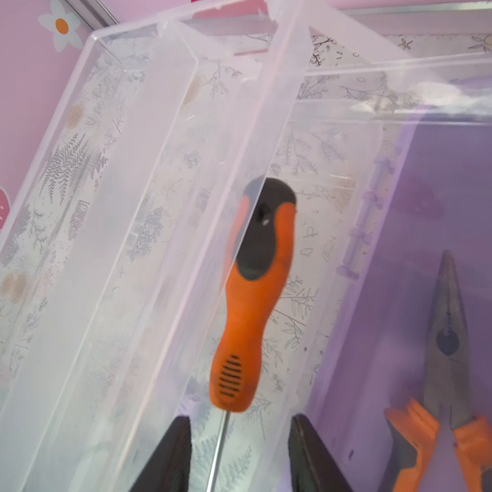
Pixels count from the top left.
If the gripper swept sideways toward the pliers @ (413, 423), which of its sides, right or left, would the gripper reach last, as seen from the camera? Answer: Right
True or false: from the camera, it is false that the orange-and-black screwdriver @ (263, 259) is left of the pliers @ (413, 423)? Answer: False
